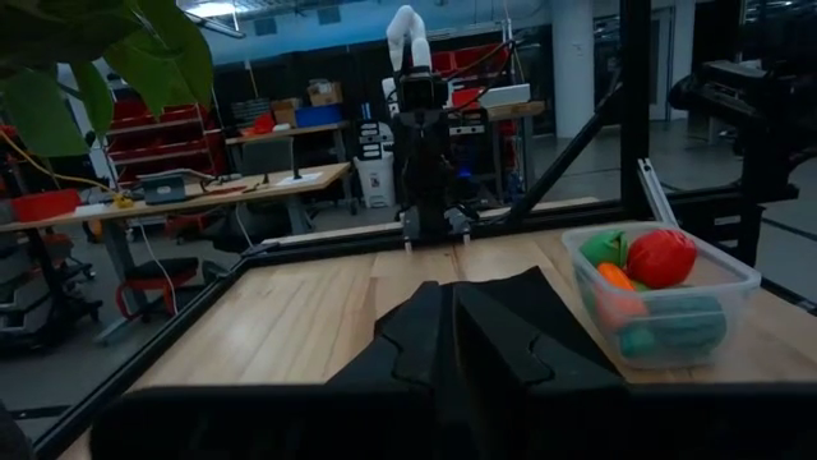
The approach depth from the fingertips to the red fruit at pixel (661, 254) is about 28 centimeters.
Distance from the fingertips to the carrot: 30 centimeters.
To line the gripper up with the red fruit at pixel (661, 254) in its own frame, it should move 24 centimeters to the right and 10 centimeters down.
